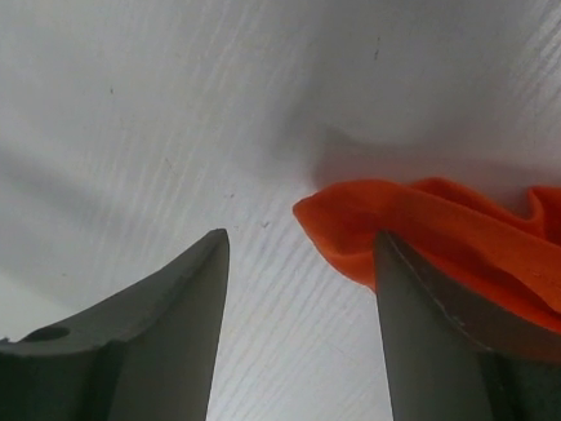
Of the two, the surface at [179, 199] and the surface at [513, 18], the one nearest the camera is the surface at [513, 18].
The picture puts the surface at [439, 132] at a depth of 14.1 centimeters.
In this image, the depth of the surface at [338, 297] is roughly 18.6 centimeters.
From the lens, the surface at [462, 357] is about 6.9 centimeters away.
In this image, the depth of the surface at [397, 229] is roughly 14.8 centimeters.
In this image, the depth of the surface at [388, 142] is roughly 14.7 centimeters.
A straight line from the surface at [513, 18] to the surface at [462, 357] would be 9.1 centimeters long.
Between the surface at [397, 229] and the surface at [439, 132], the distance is 3.1 centimeters.
